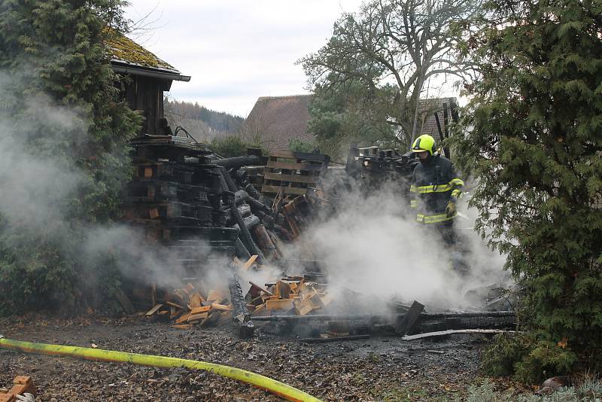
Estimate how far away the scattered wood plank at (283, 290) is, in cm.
845.3
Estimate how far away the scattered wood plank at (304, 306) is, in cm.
787.5
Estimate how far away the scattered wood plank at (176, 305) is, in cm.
852.3
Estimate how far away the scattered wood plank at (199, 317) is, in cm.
817.2
